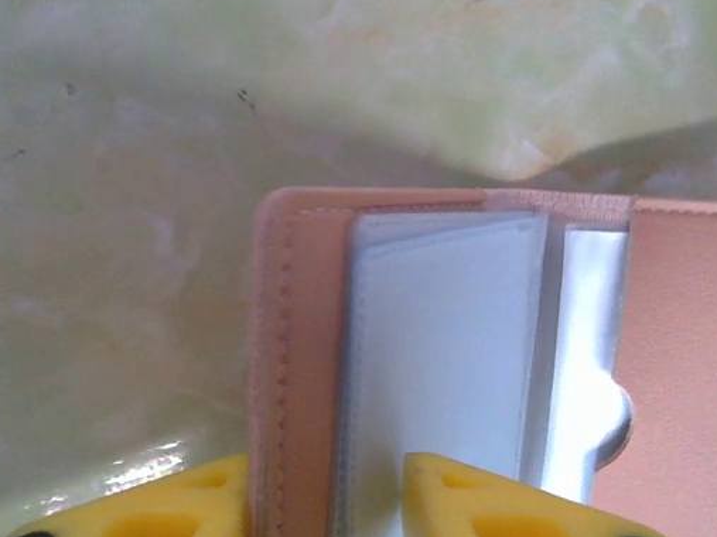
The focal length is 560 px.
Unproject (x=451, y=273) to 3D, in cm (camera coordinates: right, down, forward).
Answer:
(1.7, 0.1, 10.3)

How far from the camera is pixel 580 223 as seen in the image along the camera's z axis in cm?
12.5

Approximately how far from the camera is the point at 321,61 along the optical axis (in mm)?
104

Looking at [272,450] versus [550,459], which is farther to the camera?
[550,459]

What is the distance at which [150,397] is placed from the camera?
0.103 metres

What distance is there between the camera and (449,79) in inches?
4.55

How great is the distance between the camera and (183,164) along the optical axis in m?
0.097

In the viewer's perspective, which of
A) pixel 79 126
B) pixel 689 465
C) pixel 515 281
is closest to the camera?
pixel 79 126

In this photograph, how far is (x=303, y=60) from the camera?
0.103m

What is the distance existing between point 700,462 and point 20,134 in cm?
16.2

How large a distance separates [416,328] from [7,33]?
8.1 cm

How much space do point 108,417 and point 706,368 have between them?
5.21 inches

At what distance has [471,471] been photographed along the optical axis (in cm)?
8.0

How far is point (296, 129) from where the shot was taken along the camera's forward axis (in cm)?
10.5

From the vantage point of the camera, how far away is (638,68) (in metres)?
0.135

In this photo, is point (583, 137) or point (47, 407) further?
point (583, 137)

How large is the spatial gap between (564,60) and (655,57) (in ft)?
0.090

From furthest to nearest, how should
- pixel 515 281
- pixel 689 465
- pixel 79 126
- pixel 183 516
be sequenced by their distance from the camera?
pixel 689 465 > pixel 515 281 > pixel 79 126 > pixel 183 516

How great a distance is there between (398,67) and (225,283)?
54 millimetres

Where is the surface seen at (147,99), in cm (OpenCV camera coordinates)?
(-3.6, -2.9, 9.3)

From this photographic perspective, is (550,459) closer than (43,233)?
No

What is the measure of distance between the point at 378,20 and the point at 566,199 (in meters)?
0.057

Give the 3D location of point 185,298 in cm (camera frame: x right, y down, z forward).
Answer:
(-3.2, 0.6, 10.2)
